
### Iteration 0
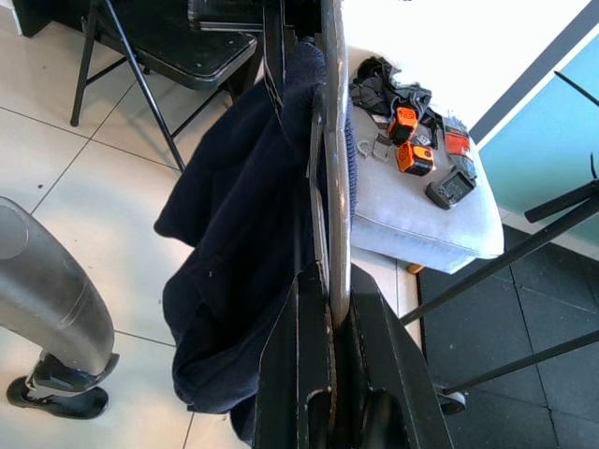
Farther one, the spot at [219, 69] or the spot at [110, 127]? the spot at [110, 127]
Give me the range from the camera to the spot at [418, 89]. 1.058 meters

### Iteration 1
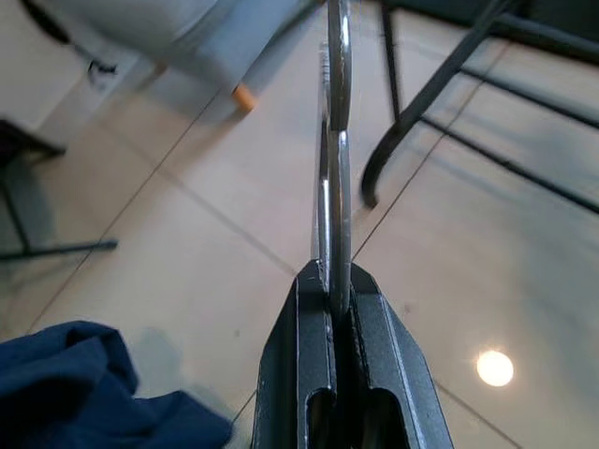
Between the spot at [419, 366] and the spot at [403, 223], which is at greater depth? the spot at [403, 223]
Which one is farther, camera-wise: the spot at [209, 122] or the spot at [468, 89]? the spot at [209, 122]
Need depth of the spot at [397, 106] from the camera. 0.644 meters
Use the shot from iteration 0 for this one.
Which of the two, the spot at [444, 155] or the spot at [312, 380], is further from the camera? the spot at [444, 155]
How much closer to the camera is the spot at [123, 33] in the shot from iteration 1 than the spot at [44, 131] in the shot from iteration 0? 0.247 meters
